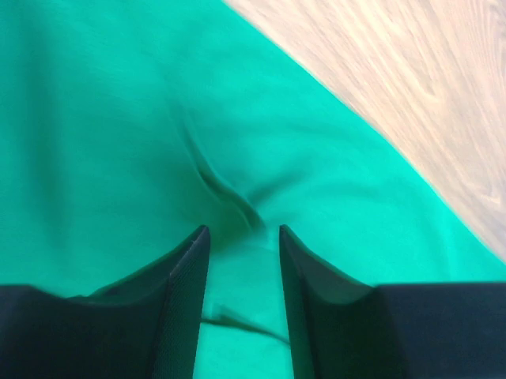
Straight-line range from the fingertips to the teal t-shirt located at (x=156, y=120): 6.7 centimeters.
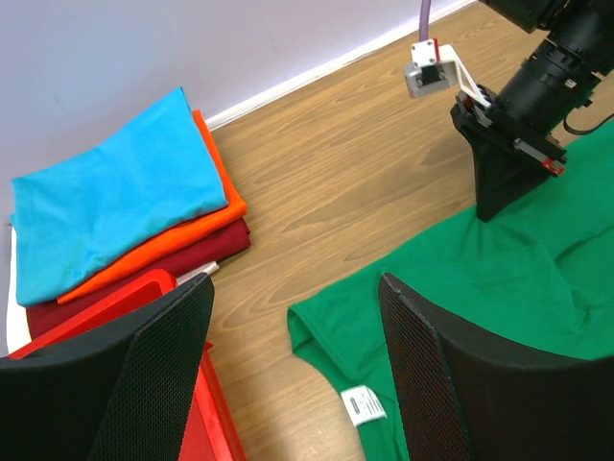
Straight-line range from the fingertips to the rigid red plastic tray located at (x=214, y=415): 19.8 centimeters.
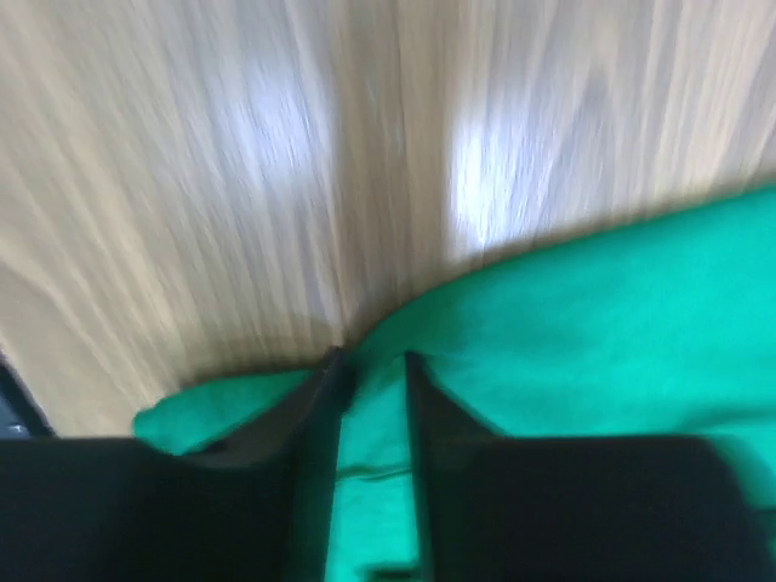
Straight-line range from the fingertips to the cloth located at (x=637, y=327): 8.0 centimeters.
